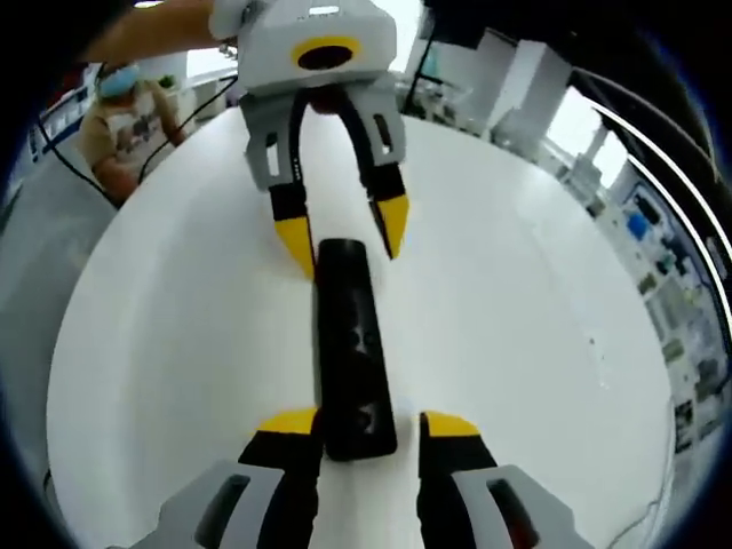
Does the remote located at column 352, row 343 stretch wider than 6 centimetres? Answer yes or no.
No.
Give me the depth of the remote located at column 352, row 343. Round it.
14 centimetres.
